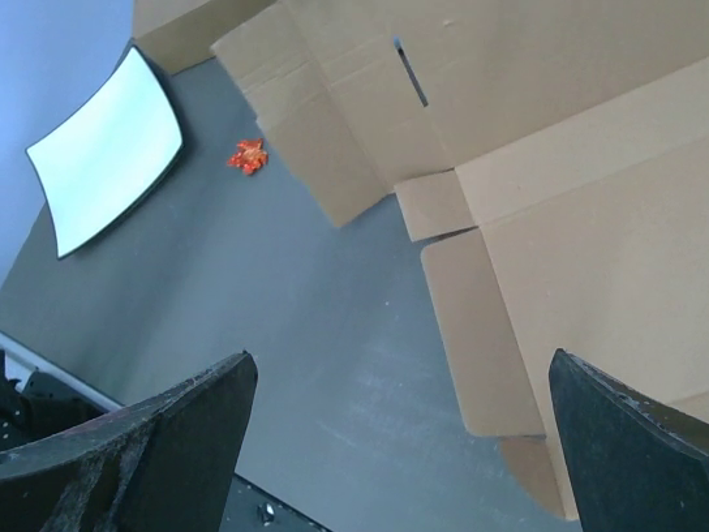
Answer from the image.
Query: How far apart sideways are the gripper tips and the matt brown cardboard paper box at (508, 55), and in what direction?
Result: 7.8 centimeters right
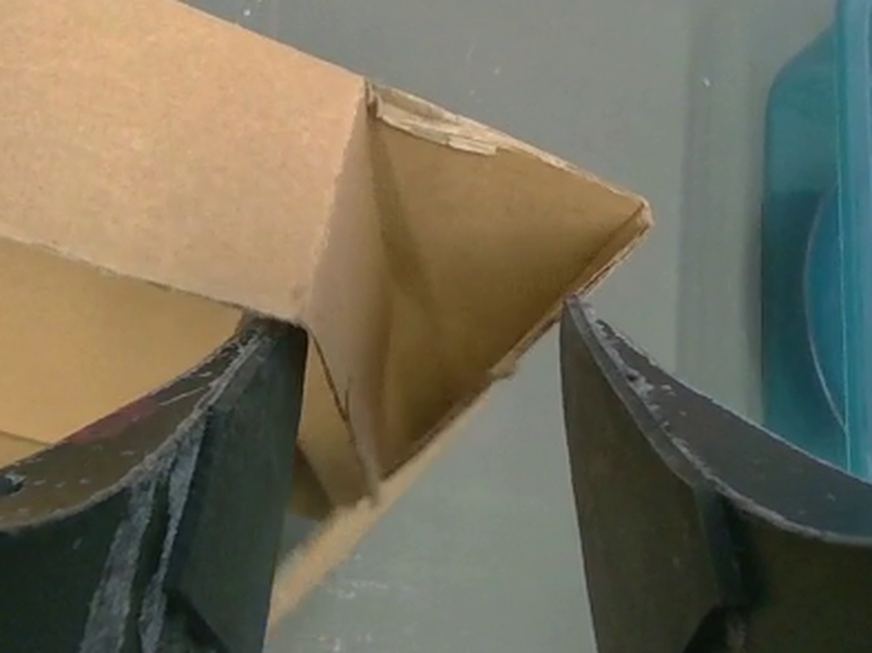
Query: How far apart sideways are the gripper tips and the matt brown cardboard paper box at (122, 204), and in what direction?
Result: 4.4 centimeters left
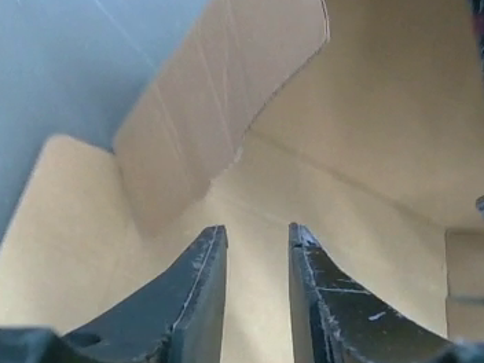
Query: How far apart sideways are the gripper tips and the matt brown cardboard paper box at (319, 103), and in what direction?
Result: 3.9 centimeters right
